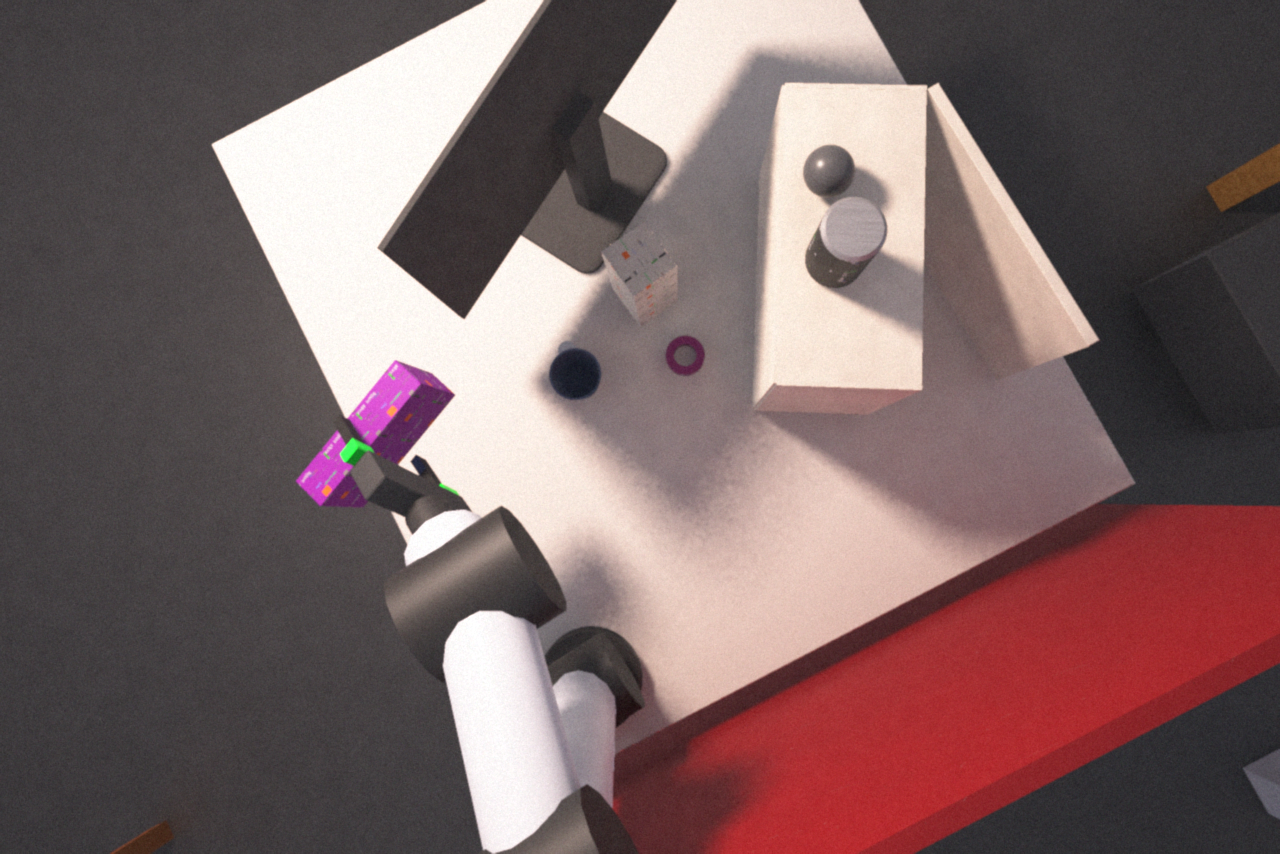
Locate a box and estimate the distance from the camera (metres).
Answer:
(380, 429), 0.950 metres

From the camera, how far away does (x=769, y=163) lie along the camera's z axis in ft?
3.834

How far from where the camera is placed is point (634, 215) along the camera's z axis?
1.329 m

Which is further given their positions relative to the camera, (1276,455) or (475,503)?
(1276,455)

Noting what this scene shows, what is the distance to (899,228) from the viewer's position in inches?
40.16

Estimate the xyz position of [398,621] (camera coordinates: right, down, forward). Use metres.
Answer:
(-0.201, 0.162, 0.758)

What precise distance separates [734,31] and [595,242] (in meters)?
0.380

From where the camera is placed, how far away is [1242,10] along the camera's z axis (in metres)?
2.201

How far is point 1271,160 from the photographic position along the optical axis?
76.55 inches

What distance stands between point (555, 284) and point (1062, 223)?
144.5 centimetres

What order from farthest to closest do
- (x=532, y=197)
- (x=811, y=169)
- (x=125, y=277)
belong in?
(x=125, y=277), (x=532, y=197), (x=811, y=169)

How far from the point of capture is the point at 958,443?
1289mm

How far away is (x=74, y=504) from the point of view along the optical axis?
2227 mm

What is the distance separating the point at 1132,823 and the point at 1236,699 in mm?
370

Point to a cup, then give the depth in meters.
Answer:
[575, 374], 1.316 meters

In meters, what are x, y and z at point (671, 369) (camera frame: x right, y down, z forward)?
(0.045, -0.082, 1.303)

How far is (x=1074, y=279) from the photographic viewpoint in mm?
2167

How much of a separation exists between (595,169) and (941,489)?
2.148 ft

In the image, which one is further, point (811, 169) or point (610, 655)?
point (610, 655)
